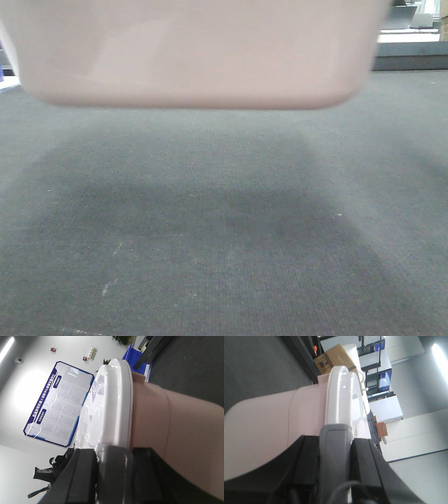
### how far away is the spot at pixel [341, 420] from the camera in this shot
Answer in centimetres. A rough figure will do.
12

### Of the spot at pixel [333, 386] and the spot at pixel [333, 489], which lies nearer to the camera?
spot at pixel [333, 489]

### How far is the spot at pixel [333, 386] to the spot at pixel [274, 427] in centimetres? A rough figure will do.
7

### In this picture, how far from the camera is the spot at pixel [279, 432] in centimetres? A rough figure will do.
16

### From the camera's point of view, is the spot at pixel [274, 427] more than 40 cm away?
no

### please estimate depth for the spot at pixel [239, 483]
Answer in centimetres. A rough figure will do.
6

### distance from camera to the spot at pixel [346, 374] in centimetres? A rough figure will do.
16

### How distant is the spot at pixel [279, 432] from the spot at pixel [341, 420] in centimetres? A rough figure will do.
7

